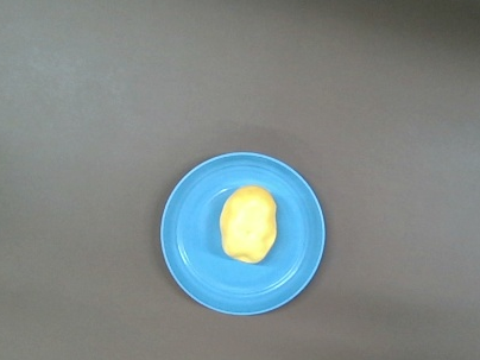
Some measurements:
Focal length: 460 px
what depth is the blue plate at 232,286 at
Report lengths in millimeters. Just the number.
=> 579
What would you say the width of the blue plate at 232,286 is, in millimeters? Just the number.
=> 201
